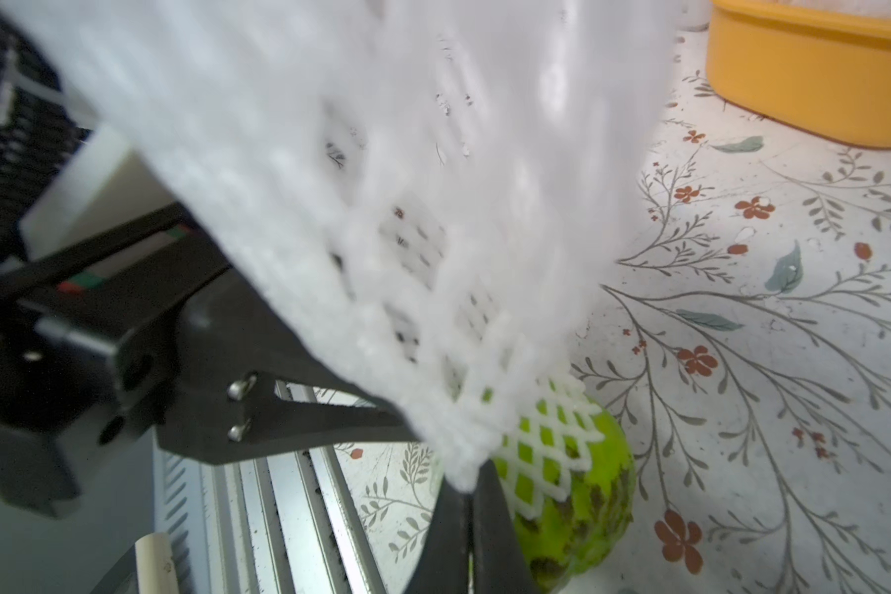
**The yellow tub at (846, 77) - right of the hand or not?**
Yes.

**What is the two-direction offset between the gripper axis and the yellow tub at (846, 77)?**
Right 18.7 cm, then up 10.3 cm.

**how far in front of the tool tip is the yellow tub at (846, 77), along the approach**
13.2 cm.

